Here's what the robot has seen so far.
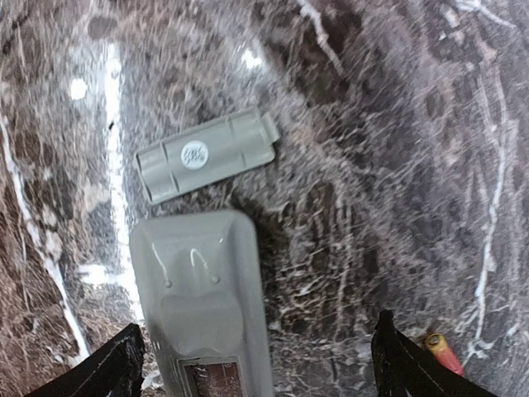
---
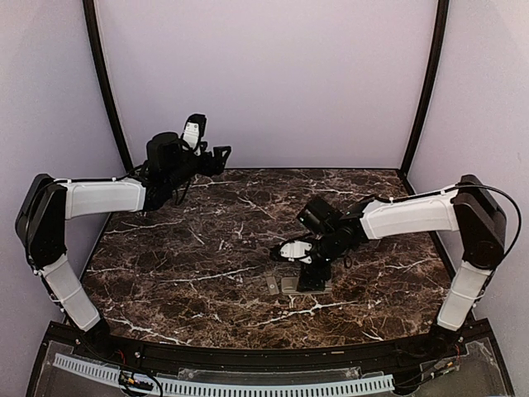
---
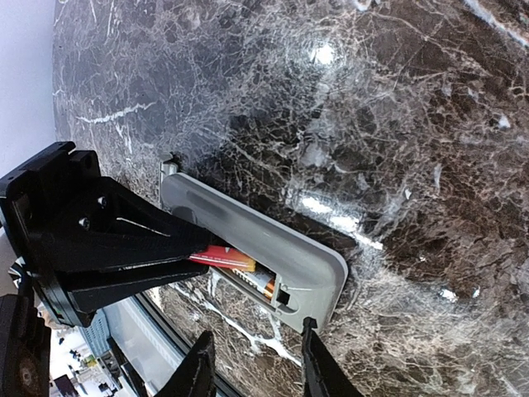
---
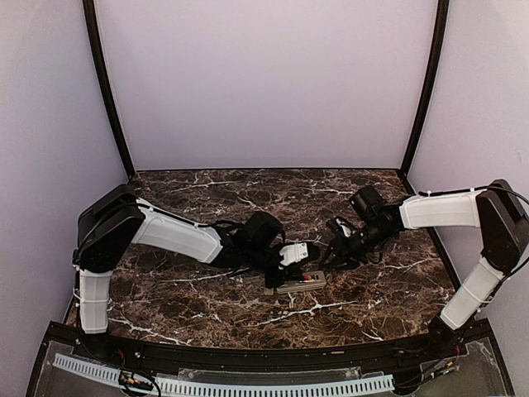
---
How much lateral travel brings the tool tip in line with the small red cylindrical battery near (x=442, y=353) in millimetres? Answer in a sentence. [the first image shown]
The side-to-side move that centers the gripper on the small red cylindrical battery near (x=442, y=353) is 104 mm to the right.

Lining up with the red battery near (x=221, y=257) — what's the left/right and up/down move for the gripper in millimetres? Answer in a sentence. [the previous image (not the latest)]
Pointing the fingers straight at the red battery near (x=221, y=257) calls for a shift of 18 mm to the left and 2 mm up.

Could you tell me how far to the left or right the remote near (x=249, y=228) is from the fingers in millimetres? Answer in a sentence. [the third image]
The left/right displacement of the remote near (x=249, y=228) relative to the tool tip is 4 mm to the left.

